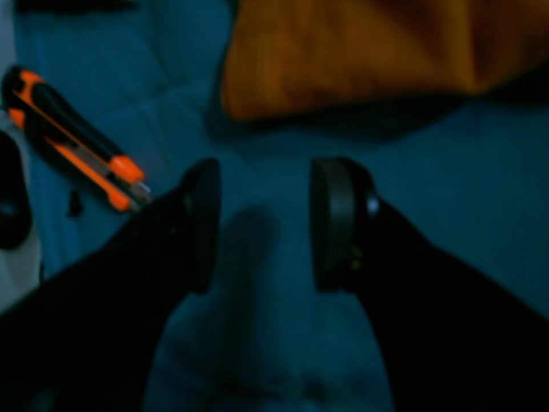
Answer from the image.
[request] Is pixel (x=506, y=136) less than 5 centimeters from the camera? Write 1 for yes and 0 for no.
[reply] 0
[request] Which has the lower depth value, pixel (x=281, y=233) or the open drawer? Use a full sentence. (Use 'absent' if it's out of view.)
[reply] absent
